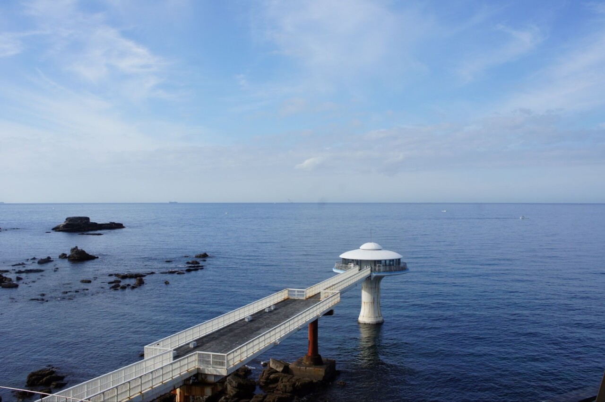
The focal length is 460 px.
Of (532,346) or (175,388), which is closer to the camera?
(175,388)

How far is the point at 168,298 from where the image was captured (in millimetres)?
66125

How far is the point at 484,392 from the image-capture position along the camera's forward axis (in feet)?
115

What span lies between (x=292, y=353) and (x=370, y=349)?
7.70m

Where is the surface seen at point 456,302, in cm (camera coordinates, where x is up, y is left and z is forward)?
(-1318, -2006, 5938)

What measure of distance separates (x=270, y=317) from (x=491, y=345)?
22733 millimetres

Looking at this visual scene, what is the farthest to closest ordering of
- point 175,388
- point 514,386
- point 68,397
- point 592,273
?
point 592,273 > point 514,386 > point 175,388 > point 68,397

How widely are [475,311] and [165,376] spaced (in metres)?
42.4

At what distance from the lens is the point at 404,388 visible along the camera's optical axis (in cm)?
3628

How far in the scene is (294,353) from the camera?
4444 centimetres

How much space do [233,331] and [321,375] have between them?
32.3 feet

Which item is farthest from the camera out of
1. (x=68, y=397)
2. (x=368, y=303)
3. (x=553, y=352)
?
(x=368, y=303)

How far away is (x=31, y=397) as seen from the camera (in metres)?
35.4

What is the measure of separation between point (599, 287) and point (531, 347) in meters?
32.7

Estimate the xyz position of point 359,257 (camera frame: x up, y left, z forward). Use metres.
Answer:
(-6.55, -6.55, 52.50)

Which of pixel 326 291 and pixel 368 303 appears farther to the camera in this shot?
pixel 368 303

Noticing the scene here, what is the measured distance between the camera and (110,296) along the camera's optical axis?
6756 centimetres

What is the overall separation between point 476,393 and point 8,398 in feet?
118

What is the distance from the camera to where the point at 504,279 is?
73.3 metres

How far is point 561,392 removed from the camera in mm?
34500

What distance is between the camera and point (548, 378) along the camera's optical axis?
3700 centimetres

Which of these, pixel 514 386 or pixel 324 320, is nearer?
pixel 514 386

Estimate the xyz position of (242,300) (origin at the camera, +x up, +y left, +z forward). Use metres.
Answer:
(-13.60, 8.17, 62.44)
